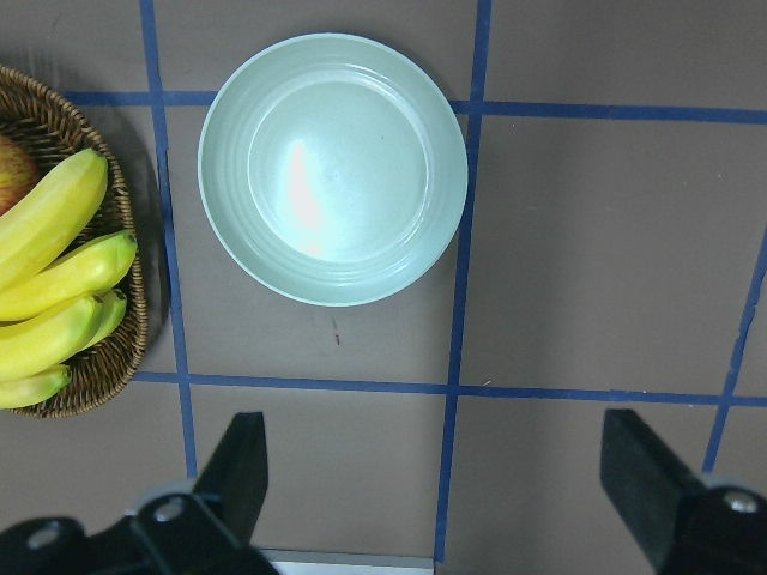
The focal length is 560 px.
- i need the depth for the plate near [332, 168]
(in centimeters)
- 42.3 centimeters
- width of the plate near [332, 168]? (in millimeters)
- 196 millimeters
